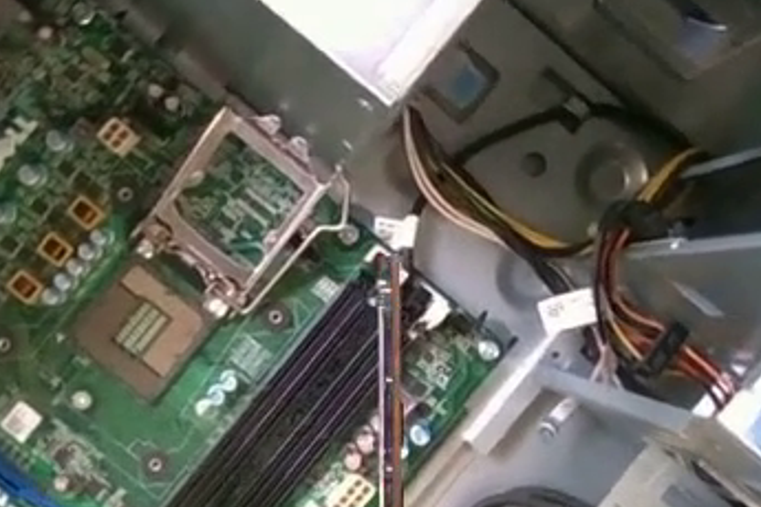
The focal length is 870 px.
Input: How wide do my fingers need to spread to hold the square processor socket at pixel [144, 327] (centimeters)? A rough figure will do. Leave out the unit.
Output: 4
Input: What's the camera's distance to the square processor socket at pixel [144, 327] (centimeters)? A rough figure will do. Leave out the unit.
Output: 34
